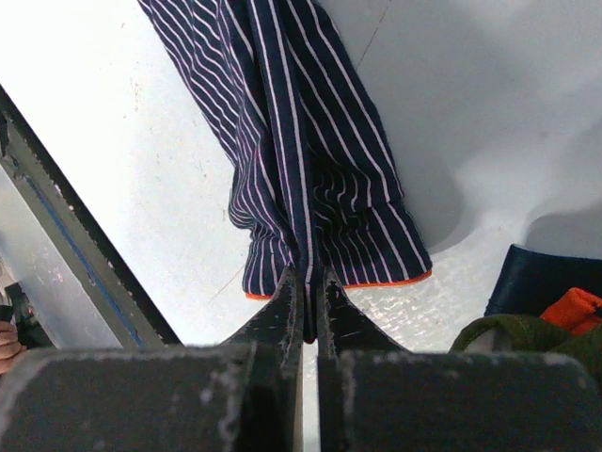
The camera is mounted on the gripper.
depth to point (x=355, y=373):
3.5 cm
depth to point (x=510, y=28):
11.6 cm
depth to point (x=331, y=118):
16.0 cm
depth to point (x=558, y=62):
11.2 cm
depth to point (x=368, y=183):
16.2 cm
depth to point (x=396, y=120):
15.1 cm
